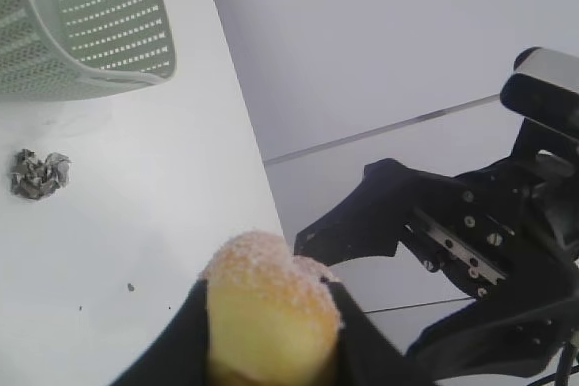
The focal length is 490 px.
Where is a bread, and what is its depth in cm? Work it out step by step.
Location: (273, 315)
Endpoints: (210, 340), (336, 336)
Apparent size = sqrt((336 - 210)^2 + (340 - 336)^2) = 126 px
Actual size ≈ 2.4 cm
Distance = focal length * actual size / apparent size = 490 * 2.4 / 126 = 9.3 cm
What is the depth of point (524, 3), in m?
0.742
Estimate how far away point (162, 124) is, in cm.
52.1
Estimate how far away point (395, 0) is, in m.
0.785
